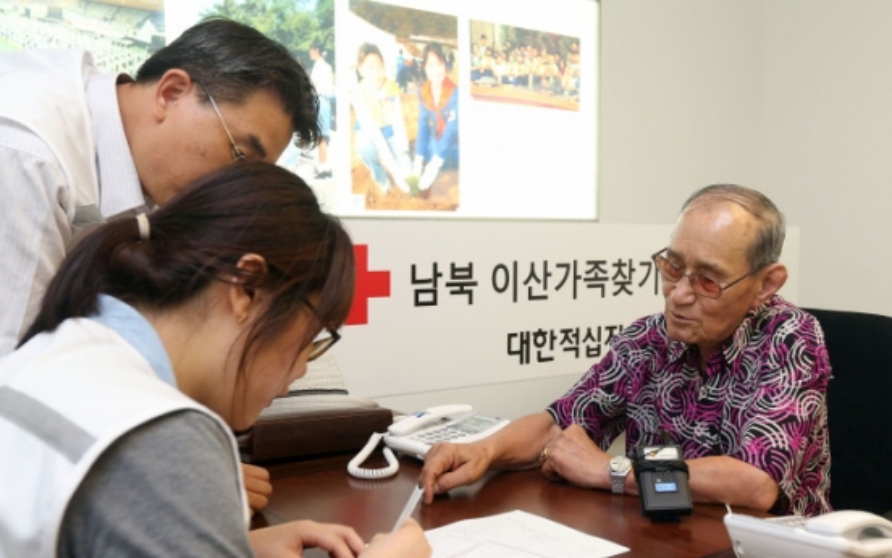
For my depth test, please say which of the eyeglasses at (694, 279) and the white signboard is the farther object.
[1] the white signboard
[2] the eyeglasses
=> 1
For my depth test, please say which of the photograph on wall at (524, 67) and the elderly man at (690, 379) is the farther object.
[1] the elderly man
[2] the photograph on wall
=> 2
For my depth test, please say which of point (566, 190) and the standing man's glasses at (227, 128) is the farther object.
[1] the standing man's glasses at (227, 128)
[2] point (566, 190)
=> 2
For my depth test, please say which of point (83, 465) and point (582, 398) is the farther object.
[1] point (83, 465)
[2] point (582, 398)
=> 2
